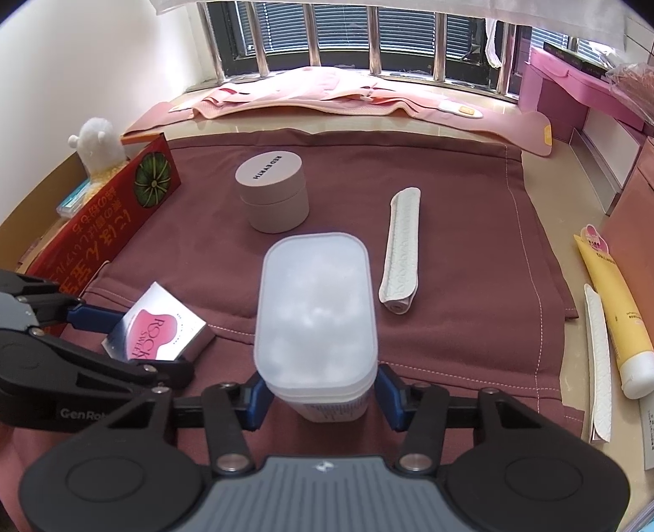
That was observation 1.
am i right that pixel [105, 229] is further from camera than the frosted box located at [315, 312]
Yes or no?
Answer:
yes
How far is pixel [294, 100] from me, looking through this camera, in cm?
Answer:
44.0cm
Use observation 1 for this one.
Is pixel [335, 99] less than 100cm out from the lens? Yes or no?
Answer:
yes
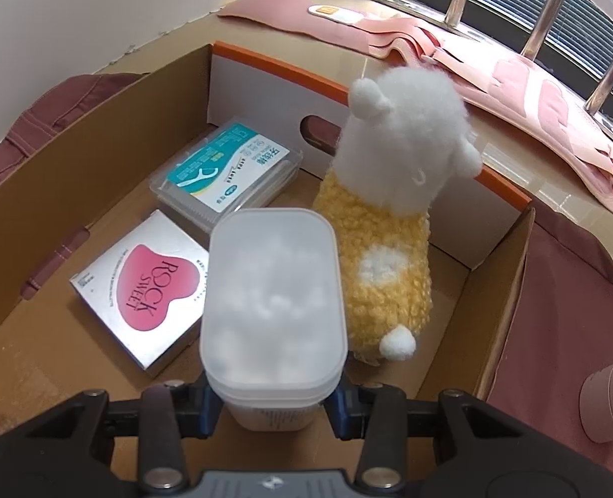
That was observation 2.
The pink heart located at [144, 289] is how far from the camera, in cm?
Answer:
17.2cm
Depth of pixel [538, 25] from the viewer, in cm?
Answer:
40.3cm
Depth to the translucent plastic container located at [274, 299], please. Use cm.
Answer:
10.1cm
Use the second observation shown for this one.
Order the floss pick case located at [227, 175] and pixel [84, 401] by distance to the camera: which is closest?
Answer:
pixel [84, 401]
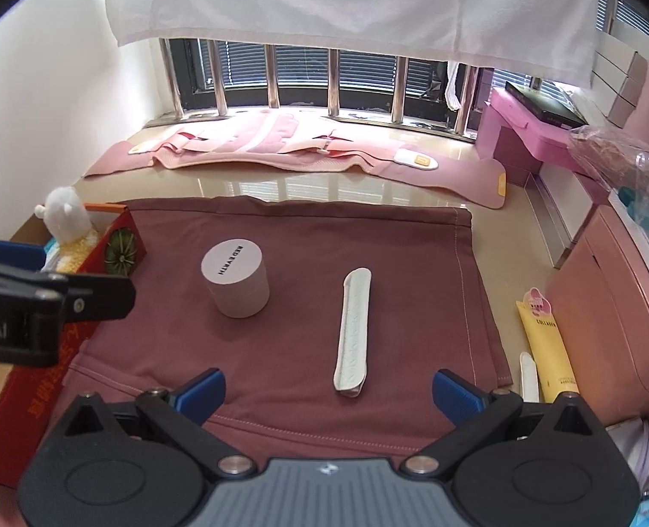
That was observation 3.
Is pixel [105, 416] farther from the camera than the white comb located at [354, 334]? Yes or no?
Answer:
no
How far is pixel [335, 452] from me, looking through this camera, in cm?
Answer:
20.1cm
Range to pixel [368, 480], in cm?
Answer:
4.8cm
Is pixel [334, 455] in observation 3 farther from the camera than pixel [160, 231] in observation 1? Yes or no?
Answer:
no
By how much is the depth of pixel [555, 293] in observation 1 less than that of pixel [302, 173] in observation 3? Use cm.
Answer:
27.5cm
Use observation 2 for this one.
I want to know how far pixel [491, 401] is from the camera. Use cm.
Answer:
18.7cm
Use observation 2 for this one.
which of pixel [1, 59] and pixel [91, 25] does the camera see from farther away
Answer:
pixel [91, 25]
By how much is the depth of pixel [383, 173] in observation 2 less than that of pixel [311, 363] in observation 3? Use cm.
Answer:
9.9cm
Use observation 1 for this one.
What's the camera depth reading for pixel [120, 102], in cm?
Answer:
54.4cm
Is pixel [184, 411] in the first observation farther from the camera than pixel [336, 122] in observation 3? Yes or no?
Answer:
no
